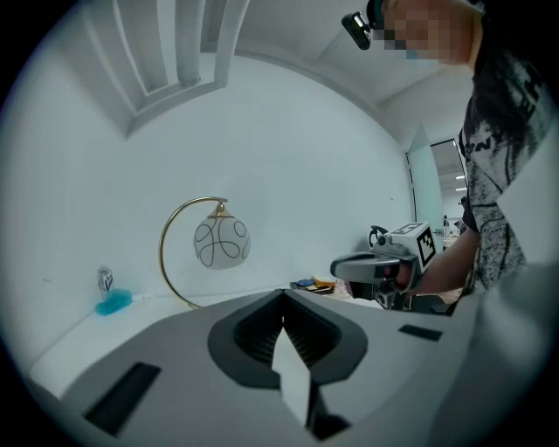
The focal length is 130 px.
Which has more distance from the camera: the lamp at 221,242 or the surface at 349,216? Answer in a sentence.
=> For the surface at 349,216 versus the lamp at 221,242, the deeper object is the surface at 349,216.
Quick one: depth of the surface at 279,222? Answer in a sentence.
=> The surface at 279,222 lies at roughly 70.5 cm from the camera.
The surface at 260,168 is how far from the camera? Answer in a sentence.
=> The camera is separated from the surface at 260,168 by 66.7 cm.
is the surface at 363,119 further away than 200 cm from cam
=> No.
What's the distance from my viewpoint to the surface at 182,230? Answer in a sentence.
=> From the lens, the surface at 182,230 is about 52.7 cm away.
Which one is deeper in the image, the surface at 337,137 or the surface at 300,224? Answer in a sentence.
=> Of the surface at 300,224 and the surface at 337,137, the camera is farther from the surface at 337,137.
